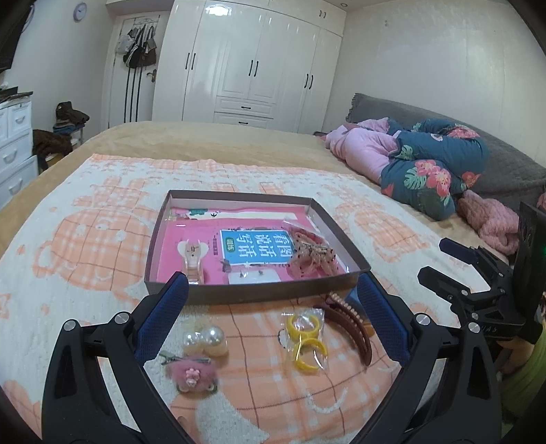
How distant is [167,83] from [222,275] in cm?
266.5

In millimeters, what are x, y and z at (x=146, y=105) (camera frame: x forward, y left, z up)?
(2310, 1813, 1655)

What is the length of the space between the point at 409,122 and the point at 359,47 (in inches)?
60.36

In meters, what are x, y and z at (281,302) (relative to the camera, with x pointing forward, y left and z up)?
(0.254, -0.011, -0.101)

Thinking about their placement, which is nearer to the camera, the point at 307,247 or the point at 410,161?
the point at 307,247

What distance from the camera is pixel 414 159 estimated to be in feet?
2.44

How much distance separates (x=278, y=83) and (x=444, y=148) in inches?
93.45

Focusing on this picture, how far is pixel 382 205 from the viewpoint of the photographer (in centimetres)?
62.9

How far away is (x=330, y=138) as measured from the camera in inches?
55.73

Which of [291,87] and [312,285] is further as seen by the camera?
[291,87]

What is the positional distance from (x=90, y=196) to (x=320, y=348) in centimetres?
50.7

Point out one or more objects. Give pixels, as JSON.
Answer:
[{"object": "peach-and-white patterned blanket", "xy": [82, 238]}]

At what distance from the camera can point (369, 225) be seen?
0.48 metres

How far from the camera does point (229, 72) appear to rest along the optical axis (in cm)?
210.0

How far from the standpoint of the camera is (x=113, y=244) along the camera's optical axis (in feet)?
0.84

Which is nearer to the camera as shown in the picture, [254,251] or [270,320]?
[270,320]

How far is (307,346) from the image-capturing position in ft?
0.65

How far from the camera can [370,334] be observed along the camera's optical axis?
0.719 feet
